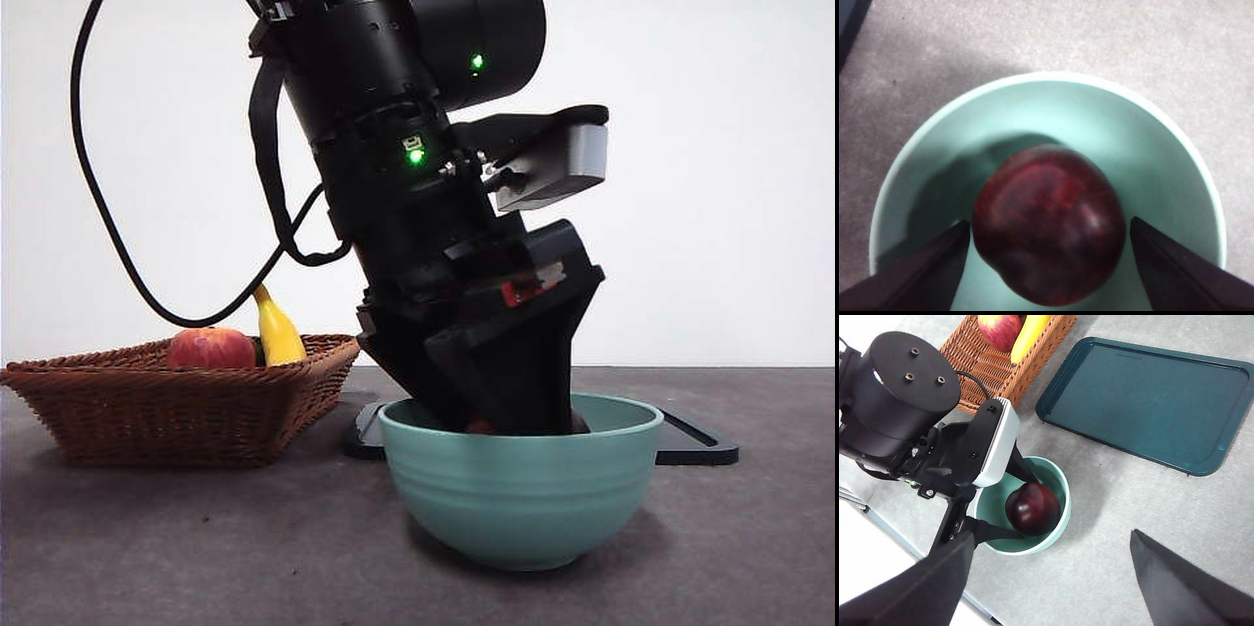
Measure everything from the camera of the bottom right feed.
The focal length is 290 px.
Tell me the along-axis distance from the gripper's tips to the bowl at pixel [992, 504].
roughly 19.9 centimetres
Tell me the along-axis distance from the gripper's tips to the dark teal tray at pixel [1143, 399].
roughly 29.8 centimetres
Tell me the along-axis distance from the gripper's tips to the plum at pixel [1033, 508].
roughly 16.4 centimetres
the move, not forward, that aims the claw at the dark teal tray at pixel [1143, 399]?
right by 12.3 centimetres and up by 1.7 centimetres
